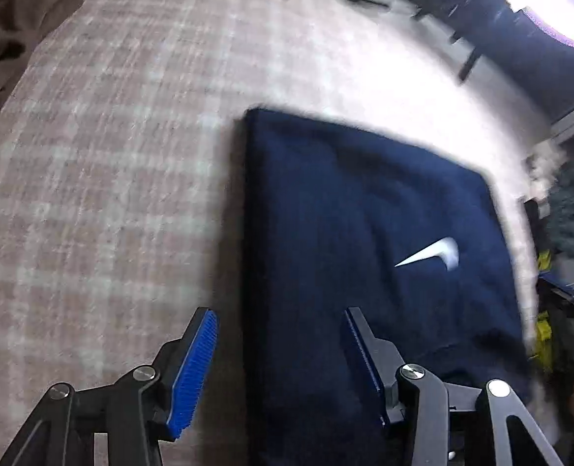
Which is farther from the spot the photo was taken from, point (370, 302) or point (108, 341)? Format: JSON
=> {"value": "point (370, 302)"}
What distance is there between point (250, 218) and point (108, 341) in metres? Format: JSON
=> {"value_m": 0.106}
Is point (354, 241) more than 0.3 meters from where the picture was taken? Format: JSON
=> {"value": false}
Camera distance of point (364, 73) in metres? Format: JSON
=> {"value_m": 0.284}
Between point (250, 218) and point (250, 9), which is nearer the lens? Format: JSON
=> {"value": "point (250, 218)"}
